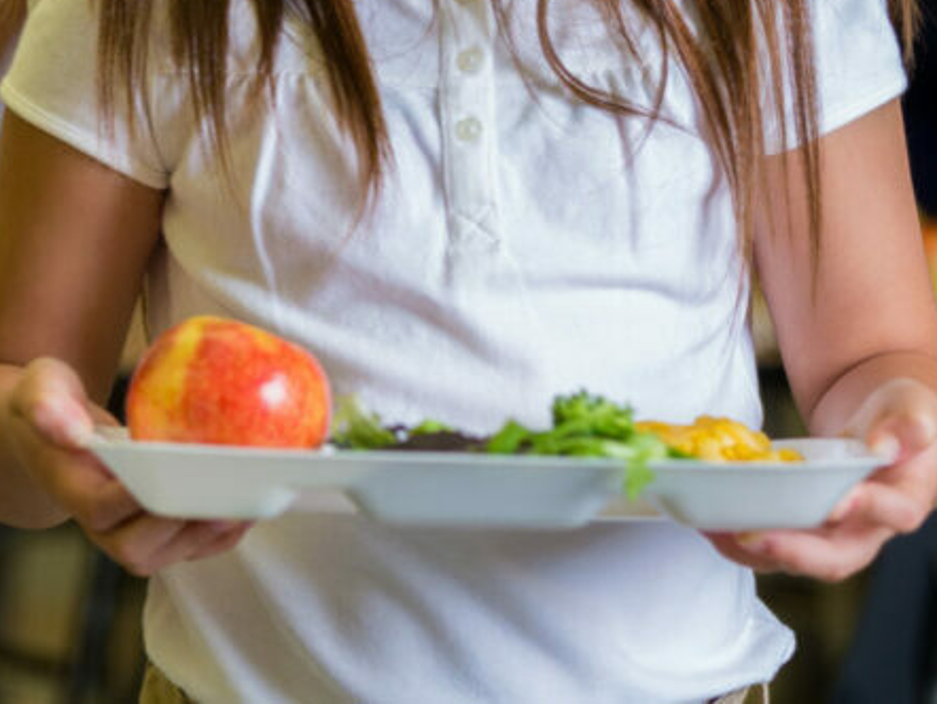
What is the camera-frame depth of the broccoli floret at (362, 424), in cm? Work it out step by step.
Edges: (331, 433), (402, 433)
Actual size parallel to the image plane ≈ 2.5 cm
Size in pixels = 402 − 331 = 71 px
Focal length ≈ 4520 px
Depth = focal length × actual size ÷ size in pixels = 4520 × 2.5 ÷ 71 = 159.2 cm
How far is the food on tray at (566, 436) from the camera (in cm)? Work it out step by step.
Edges: (332, 428), (796, 457)
Actual size parallel to the image plane ≈ 16.4 cm
Size in pixels = √((796 − 332)² + (457 − 428)²) = 465 px
Depth = focal length × actual size ÷ size in pixels = 4520 × 16.4 ÷ 465 = 159.4 cm
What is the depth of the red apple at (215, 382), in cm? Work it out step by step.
Edges: (126, 390), (332, 402)
Actual size parallel to the image plane ≈ 7.4 cm
Size in pixels = √((332 − 126)² + (402 − 390)²) = 206 px
Depth = focal length × actual size ÷ size in pixels = 4520 × 7.4 ÷ 206 = 162.4 cm
